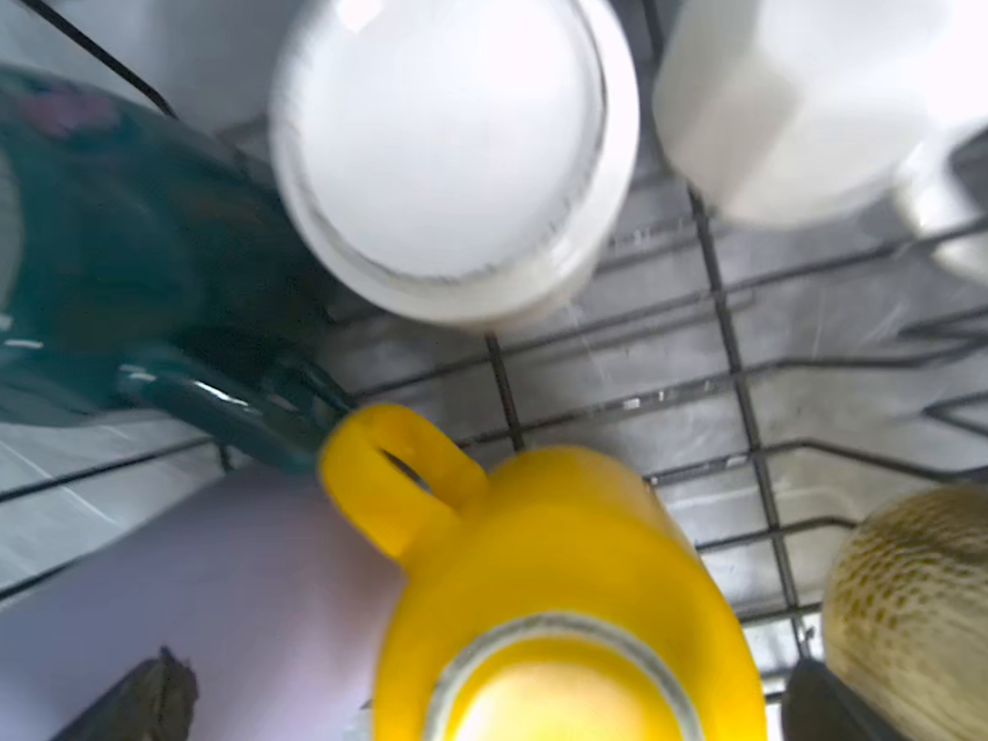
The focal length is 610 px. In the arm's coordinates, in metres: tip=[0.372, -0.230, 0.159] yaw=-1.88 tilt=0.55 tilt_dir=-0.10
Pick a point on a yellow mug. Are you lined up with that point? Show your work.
Yellow mug: pixel (569, 723)
Where the gripper would land: (490, 652)
Error right in the picture ≈ 0.014 m
Error up in the picture ≈ -0.011 m
Picture right, in the arm's axes = (cos(yaw), sin(yaw)) = (cos(-1.88), sin(-1.88)) = (-0.304, -0.953)
Picture up, in the arm's axes = (-sin(yaw), cos(yaw)) = (0.953, -0.304)
Move = error right × picture right + error up × picture up = 0.014 × (-0.304, -0.953) + (-0.011) × (0.953, -0.304) = (-0.015, -0.010) m
Target = tip + move = (0.372, -0.230) + (-0.015, -0.010) = (0.357, -0.240) m
Distance to move = √((-0.015)² + (-0.010)²) = 0.018 m
Lined up (within 0.02 m)? 0.018 < 0.02, so yes
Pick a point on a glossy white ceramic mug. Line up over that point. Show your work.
Glossy white ceramic mug: pixel (454, 110)
Where the gripper would land: (490, 652)
Error right in the picture ≈ -0.009 m
Error up in the picture ≈ 0.104 m
Picture right, in the arm's axes = (cos(yaw), sin(yaw)) = (cos(-1.88), sin(-1.88)) = (-0.304, -0.953)
Picture up, in the arm's axes = (-sin(yaw), cos(yaw)) = (0.953, -0.304)
Move = error right × picture right + error up × picture up = -0.009 × (-0.304, -0.953) + 0.104 × (0.953, -0.304) = (0.102, -0.023) m
Target = tip + move = (0.372, -0.230) + (0.102, -0.023) = (0.474, -0.253) m
Distance to move = √(0.102² + (-0.023)²) = 0.105 m
Lined up already (within 0.02 m)? 0.105 ≥ 0.02, so no
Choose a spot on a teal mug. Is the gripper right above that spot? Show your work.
Teal mug: pixel (65, 263)
Where the gripper would land: (490, 652)
Error right in the picture ≈ -0.079 m
Error up in the picture ≈ 0.068 m
Picture right, in the arm's axes = (cos(yaw), sin(yaw)) = (cos(-1.88), sin(-1.88)) = (-0.304, -0.953)
Picture up, in the arm's axes = (-sin(yaw), cos(yaw)) = (0.953, -0.304)
Move = error right × picture right + error up × picture up = -0.079 × (-0.304, -0.953) + 0.068 × (0.953, -0.304) = (0.089, 0.055) m
Target = tip + move = (0.372, -0.230) + (0.089, 0.055) = (0.461, -0.175) m
Distance to move = √(0.089² + 0.055²) = 0.105 m
Lined up (within 0.02 m)? 0.105 ≥ 0.02, so no
